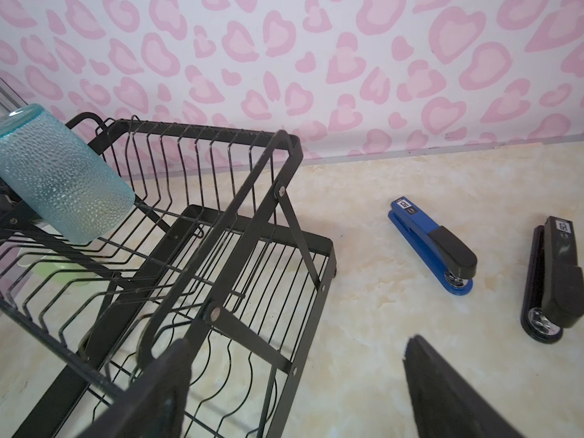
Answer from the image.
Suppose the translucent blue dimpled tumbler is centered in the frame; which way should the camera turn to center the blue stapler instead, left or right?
right
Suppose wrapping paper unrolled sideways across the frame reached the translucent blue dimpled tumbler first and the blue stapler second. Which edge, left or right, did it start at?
left
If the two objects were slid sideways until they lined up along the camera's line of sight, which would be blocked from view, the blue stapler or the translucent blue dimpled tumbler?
the blue stapler
